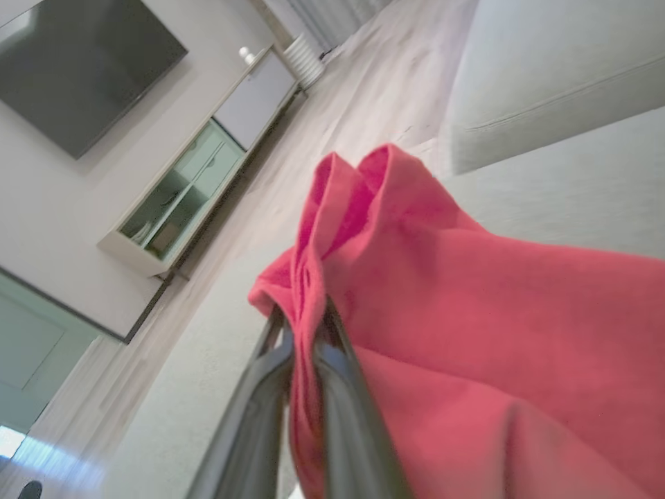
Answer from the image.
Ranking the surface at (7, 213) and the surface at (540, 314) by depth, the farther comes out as the surface at (7, 213).
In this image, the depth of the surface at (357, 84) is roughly 222.6 centimetres.
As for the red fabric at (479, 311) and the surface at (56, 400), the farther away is the surface at (56, 400).
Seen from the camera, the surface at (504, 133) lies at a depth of 44.0 centimetres.
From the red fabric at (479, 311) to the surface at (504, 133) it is 37.5 centimetres.
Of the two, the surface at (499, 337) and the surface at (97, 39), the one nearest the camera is the surface at (499, 337).
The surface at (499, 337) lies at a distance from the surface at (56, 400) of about 323.5 centimetres.
